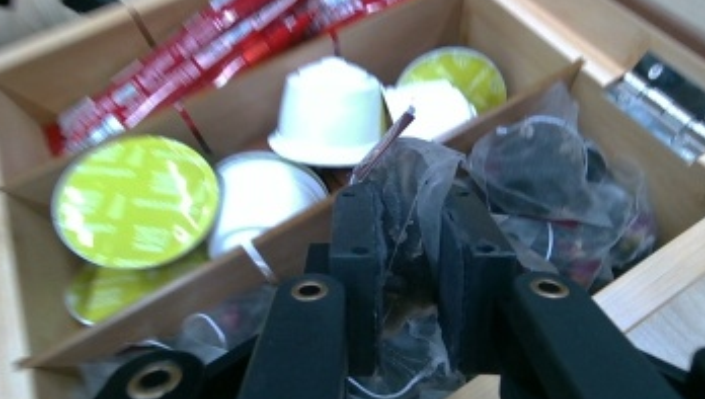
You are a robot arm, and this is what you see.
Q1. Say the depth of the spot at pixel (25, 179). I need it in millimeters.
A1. 162 mm

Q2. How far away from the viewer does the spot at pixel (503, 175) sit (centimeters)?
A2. 14.6 cm

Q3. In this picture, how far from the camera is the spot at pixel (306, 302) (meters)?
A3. 0.068 m

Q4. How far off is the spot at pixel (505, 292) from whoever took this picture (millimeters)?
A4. 74 mm

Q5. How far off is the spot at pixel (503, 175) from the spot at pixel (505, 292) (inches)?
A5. 3.2 in

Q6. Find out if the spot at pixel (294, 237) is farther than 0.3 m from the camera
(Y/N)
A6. N

